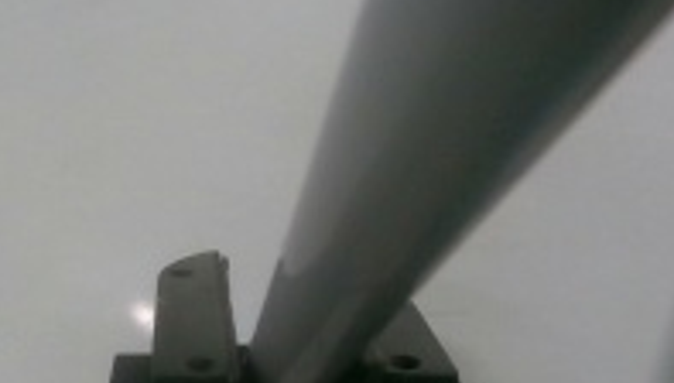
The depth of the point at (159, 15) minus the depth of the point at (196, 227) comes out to 2.5 centimeters.
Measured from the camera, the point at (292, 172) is 13.8 centimeters away.
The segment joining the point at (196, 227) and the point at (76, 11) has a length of 6.6 centimeters.
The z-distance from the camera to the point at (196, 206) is 13.9 centimeters.
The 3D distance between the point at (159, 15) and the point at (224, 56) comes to 2.1 centimeters.
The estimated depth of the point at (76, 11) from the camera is 16.8 centimeters.
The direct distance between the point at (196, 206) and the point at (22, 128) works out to 4.9 centimeters.
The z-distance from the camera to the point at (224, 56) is 15.4 centimeters.
